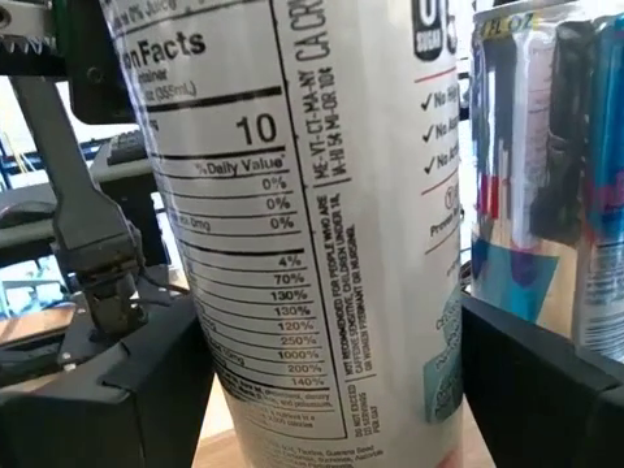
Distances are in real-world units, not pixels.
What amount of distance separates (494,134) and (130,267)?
1.427 ft

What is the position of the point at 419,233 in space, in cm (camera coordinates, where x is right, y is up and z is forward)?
(1.6, 0.0, 6.3)

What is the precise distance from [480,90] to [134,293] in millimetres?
464

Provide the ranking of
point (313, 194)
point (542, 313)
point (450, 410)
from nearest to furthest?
point (313, 194)
point (450, 410)
point (542, 313)

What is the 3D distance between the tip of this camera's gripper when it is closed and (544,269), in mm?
67

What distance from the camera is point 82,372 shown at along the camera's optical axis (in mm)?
63

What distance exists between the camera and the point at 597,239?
0.121 meters

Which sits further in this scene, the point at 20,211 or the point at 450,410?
the point at 20,211

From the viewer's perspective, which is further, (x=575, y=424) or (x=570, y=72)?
(x=570, y=72)

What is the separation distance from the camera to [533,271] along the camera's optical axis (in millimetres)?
133

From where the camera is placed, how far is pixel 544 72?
0.369ft

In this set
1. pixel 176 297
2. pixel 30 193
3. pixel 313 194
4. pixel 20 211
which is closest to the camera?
pixel 313 194

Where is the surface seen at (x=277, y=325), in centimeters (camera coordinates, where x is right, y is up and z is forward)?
(-0.5, -1.4, 6.5)

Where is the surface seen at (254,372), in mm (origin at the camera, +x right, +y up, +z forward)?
(-10, -23, 71)

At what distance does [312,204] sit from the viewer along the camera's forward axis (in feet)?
0.187

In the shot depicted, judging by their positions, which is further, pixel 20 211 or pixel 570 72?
pixel 20 211

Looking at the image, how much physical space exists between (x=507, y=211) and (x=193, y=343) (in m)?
0.103

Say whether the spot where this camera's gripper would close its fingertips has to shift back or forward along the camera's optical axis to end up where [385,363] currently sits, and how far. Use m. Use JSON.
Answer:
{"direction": "back", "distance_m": 0.042}

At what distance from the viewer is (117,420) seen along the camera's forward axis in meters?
0.054

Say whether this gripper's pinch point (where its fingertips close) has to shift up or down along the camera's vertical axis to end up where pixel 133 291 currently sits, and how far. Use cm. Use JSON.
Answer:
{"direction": "down", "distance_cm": 5.0}

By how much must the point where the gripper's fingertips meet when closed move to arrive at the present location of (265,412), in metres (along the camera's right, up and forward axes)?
(-0.016, -0.013, -0.036)

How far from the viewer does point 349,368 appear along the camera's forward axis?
0.067m

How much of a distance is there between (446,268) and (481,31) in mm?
88

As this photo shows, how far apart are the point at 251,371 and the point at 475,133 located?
10.5 centimetres

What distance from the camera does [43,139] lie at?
16.52 inches

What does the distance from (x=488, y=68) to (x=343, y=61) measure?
0.299ft

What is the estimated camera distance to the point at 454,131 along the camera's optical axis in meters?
0.064
